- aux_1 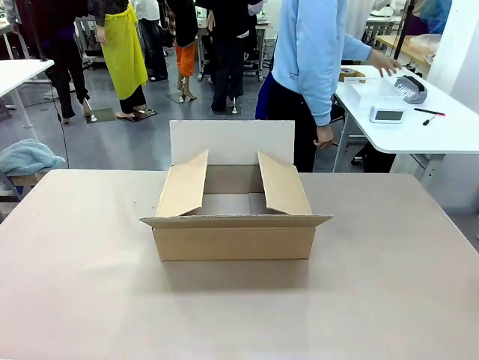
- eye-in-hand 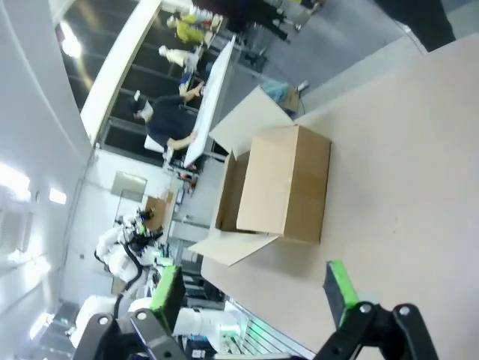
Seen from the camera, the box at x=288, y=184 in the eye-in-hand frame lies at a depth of 545 millimetres.
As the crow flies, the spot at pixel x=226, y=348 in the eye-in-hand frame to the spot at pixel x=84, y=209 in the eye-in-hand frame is 5460 millimetres.
